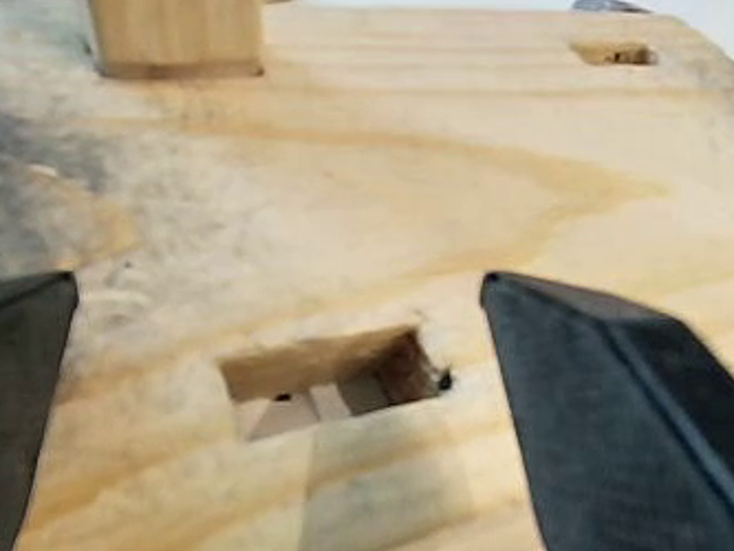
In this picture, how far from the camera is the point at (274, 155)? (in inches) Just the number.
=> 5
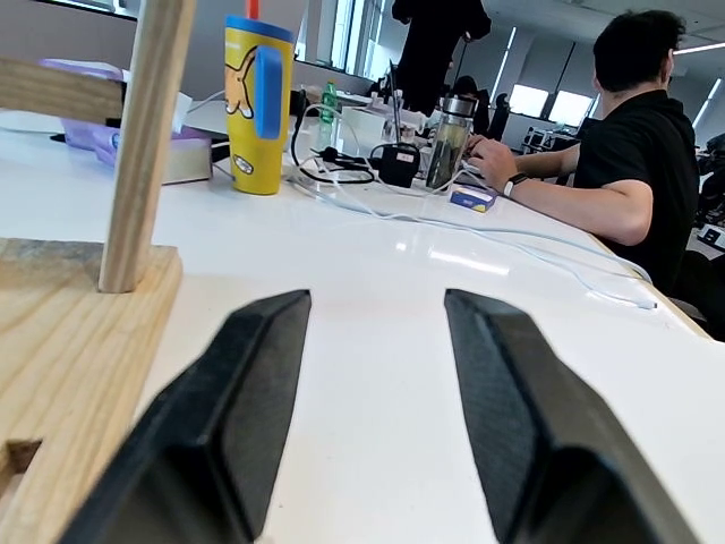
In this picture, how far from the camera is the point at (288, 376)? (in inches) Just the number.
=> 3
